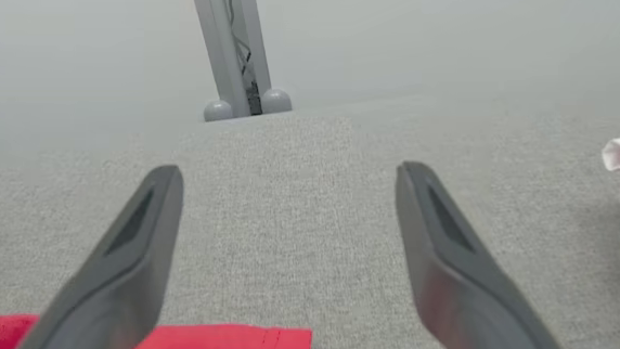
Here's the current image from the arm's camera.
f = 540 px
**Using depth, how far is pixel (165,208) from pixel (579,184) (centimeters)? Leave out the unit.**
25

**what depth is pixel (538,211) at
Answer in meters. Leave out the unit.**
0.27

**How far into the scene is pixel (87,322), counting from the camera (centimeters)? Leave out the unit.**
7

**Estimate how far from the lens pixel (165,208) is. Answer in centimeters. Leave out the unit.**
10

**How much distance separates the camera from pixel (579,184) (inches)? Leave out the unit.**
11

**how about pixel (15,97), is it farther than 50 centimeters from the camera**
Yep

